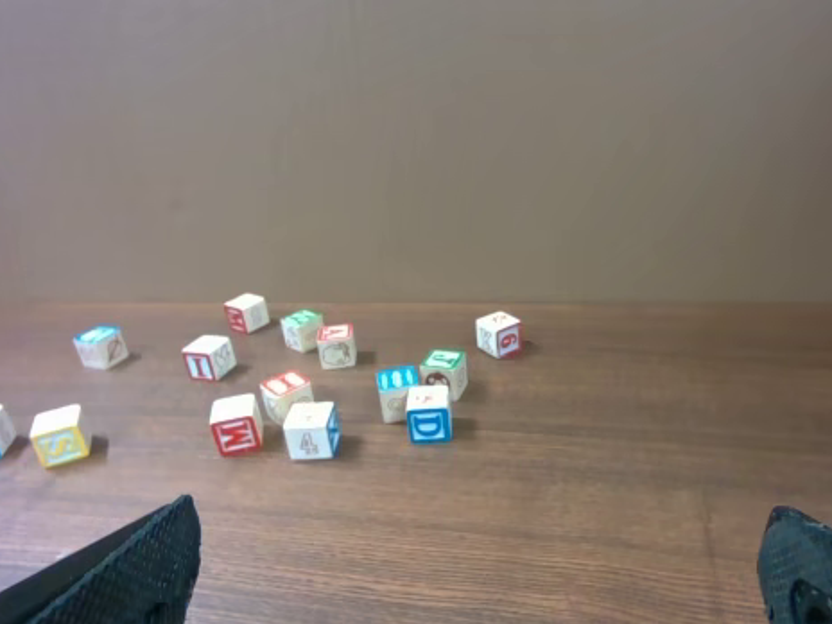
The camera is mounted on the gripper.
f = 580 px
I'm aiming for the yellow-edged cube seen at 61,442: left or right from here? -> Left
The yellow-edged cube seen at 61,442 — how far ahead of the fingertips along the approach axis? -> 271 millimeters
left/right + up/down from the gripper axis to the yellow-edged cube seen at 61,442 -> Left: 307 millimeters, down: 183 millimeters
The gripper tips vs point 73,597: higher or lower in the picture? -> Higher
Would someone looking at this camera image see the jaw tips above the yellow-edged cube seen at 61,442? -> No
